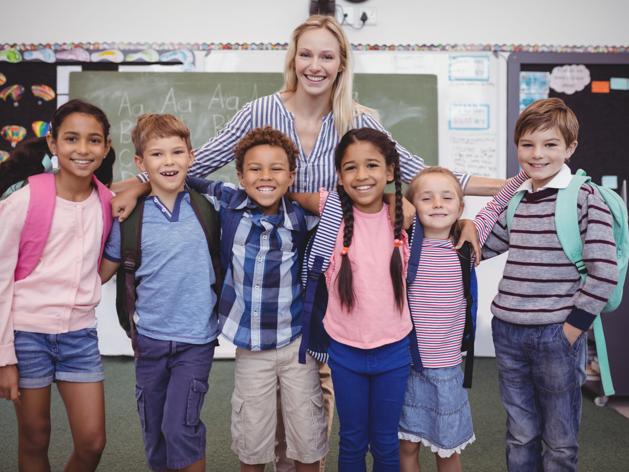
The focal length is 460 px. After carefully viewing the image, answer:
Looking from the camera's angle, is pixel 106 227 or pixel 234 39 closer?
pixel 106 227

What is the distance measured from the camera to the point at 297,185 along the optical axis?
159 cm

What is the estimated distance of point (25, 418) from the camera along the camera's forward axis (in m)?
1.27

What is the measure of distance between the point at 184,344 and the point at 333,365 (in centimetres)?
44

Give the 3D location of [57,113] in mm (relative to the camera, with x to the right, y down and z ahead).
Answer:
(-769, -367, 1350)

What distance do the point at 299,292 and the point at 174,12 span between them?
104 inches

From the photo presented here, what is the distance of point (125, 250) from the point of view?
4.44ft

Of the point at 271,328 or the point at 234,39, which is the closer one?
the point at 271,328

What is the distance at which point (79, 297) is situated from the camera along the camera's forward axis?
1.31 m

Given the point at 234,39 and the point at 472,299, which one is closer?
the point at 472,299

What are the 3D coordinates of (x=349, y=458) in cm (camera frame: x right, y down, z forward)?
(10, 64, 131)

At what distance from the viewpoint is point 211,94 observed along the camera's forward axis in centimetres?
318

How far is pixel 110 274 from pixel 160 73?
7.22 feet

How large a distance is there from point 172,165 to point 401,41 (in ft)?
8.04

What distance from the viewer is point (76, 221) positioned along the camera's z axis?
4.31 feet

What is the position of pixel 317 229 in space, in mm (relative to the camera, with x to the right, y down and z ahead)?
(9, -19, 1372)

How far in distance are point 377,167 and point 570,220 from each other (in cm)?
58

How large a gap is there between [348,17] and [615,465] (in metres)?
2.98

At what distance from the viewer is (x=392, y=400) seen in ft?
4.28

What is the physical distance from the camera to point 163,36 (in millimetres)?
3191

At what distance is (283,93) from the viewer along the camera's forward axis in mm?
1689
